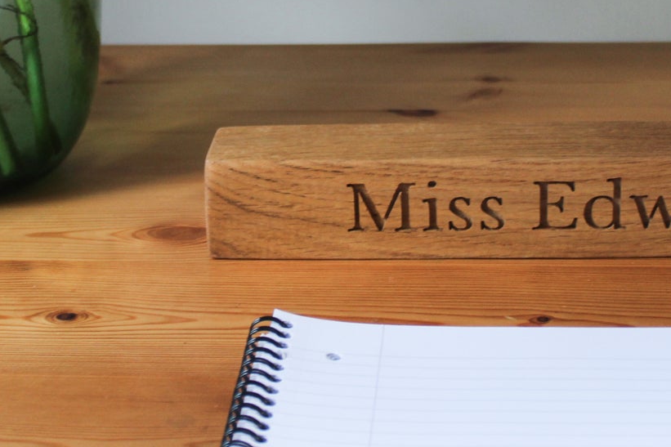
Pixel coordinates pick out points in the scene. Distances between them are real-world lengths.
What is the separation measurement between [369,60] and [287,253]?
32cm

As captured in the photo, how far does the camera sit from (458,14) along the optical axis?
1.06 meters

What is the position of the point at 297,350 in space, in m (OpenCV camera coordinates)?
(-0.02, 0.06, 0.59)

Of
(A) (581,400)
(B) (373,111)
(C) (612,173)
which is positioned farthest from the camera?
(B) (373,111)

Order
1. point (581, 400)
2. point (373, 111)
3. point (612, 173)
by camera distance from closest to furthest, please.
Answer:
point (581, 400) < point (612, 173) < point (373, 111)

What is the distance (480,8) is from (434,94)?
0.19 m

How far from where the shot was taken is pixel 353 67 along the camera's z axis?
953 mm

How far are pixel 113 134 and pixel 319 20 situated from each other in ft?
0.90

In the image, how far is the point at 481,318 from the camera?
619mm

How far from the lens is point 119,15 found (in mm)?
1084

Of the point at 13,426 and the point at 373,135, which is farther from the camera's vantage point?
the point at 373,135

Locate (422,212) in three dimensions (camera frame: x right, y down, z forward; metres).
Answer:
(0.04, -0.01, 0.67)

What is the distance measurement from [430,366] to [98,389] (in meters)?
0.14

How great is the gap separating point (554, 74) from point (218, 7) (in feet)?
1.00

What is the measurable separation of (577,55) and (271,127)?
13.1 inches

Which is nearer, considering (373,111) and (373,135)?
(373,135)

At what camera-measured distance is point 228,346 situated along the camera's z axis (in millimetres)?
604

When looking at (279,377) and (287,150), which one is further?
(287,150)

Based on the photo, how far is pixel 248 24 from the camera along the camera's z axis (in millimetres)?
1076

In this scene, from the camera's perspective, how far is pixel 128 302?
0.65 metres

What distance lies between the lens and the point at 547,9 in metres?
1.05

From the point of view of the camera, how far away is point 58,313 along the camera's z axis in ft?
2.09

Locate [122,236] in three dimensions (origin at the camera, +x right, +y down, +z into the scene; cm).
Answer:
(-12, 1, 72)
